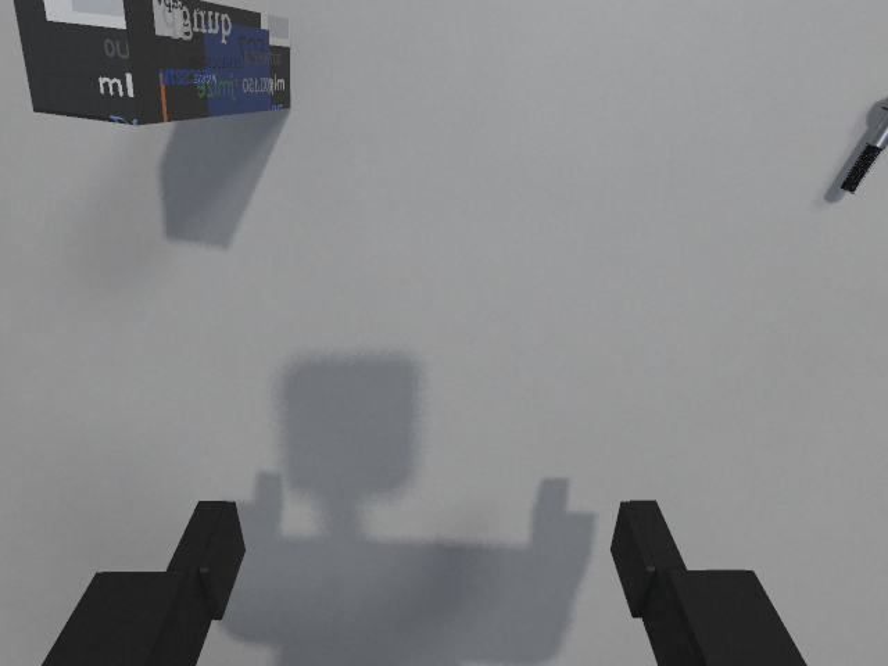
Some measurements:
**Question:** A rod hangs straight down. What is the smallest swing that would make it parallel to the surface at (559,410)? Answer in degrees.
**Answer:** roughly 90 deg

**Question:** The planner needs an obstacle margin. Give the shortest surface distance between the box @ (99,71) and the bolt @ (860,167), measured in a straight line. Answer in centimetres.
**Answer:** roughly 13.1 cm

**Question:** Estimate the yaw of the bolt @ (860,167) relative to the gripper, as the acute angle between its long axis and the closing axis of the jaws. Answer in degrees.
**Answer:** roughly 72 deg

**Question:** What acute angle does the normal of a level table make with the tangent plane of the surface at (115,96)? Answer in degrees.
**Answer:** roughly 90 deg

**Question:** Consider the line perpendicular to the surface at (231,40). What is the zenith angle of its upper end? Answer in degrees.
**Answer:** roughly 90 deg

